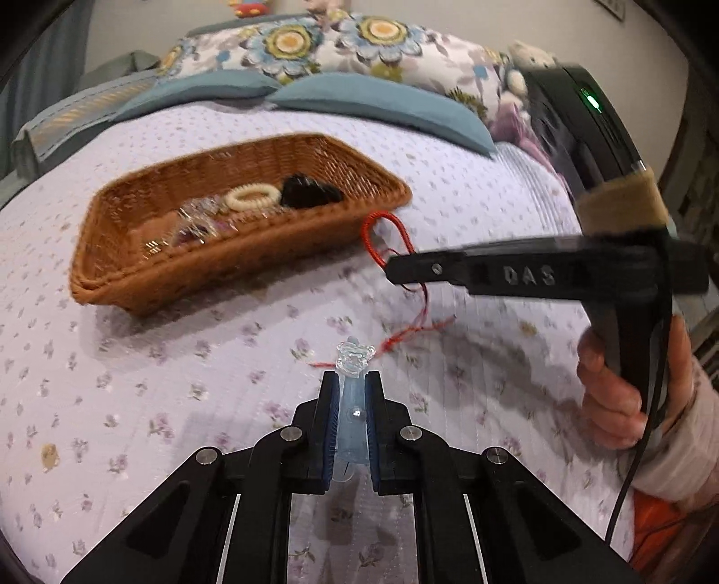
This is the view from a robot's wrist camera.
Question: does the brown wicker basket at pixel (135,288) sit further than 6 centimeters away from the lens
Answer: yes

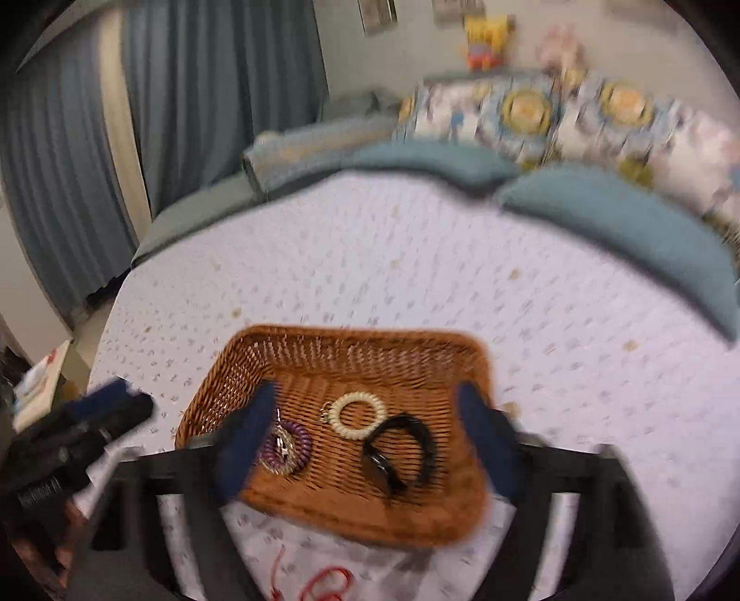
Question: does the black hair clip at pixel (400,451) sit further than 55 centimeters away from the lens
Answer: no

